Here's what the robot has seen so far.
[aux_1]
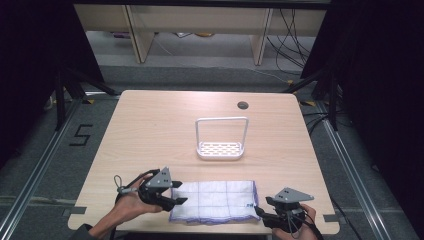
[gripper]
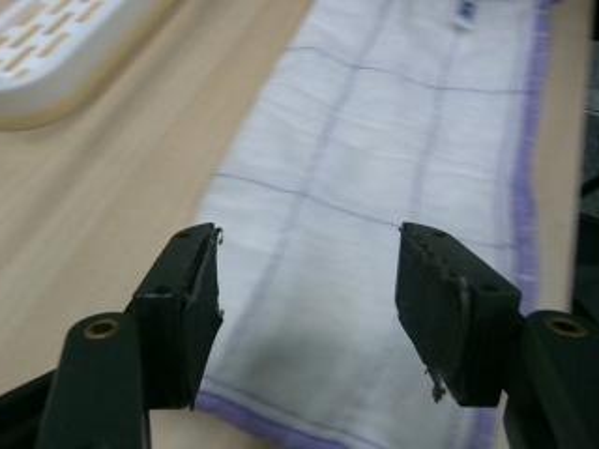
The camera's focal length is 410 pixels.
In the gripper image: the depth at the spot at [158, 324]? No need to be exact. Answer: 7cm.
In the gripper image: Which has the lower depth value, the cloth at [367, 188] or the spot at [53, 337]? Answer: The spot at [53, 337].
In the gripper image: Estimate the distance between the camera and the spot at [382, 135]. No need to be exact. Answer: 20cm.
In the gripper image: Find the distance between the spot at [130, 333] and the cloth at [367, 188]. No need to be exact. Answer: 14cm.
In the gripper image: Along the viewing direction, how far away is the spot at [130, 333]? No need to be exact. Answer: 6cm.
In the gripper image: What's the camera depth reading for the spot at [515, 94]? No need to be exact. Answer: 22cm.
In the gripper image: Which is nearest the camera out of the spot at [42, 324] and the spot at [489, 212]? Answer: The spot at [42, 324].
